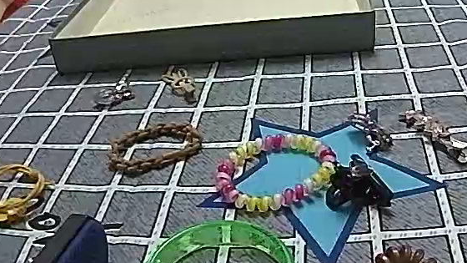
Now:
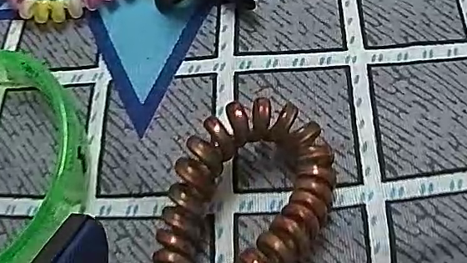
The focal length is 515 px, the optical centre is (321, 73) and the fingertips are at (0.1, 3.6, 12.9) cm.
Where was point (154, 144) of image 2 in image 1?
out of view
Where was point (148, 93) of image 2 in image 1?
[331, 251]
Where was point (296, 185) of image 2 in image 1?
out of view
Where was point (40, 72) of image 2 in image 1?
[264, 239]
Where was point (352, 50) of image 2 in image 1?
[448, 227]
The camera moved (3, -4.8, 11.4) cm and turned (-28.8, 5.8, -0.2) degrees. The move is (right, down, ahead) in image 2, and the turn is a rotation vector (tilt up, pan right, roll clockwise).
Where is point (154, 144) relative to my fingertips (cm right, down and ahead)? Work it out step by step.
Match in image 1: out of view, so can't triangulate
Estimated depth ~ 14.0 cm
Right of the camera ~ -4.7 cm
Down from the camera ~ 2.0 cm
From the fingertips = (right, down, depth) - fingertips = (-4.7, 2.0, 14.0) - (0.1, 3.6, 12.9) = (-4.8, -1.6, 1.1) cm
Between the fingers? maybe
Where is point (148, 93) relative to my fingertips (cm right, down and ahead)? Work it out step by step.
Match in image 1: (331, 251)
Lens distortion: small
With the camera's turn undone = (331, 251) rotated by (28.8, -5.8, 0.2) degrees = (278, -15)
Disparity in x = 278 - 148 = 130 px
Pixels from centre = 278 - 321 = -43 px
Depth = (focal length * move right - pixels from centre * move ahead) / disparity = (515 * 3 - (-43) * 11.4) / 130 = (1545 - (-490.2)) / 130 = 2035.2 / 130 = 15.7 cm
Right of the camera ~ -5.4 cm
Down from the camera ~ 0.6 cm
From the fingertips = (right, down, depth) - fingertips = (-5.4, 0.6, 15.7) - (0.1, 3.6, 12.9) = (-5.5, -3.0, 2.8) cm
Between the fingers? no
